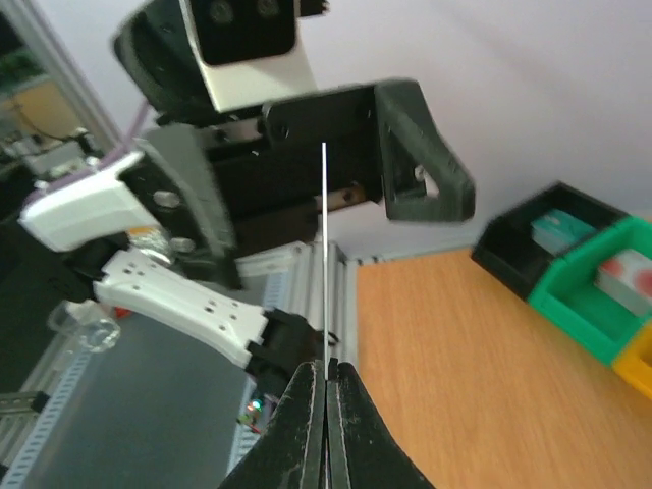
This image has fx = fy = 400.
If you measured straight from pixel [546, 363] to pixel [501, 252] with a ruler, what would you get in mm?
Roughly 196 millimetres.
need distance pixel [362, 402] to pixel [257, 96]
I need it in mm.
Roughly 152 millimetres.
What's the camera depth reading for pixel [546, 363] in mm?
Roughly 506 millimetres.
Based on this photo, what's the distance between pixel [413, 370] and pixel [487, 26] in mm?
Roughly 474 millimetres.
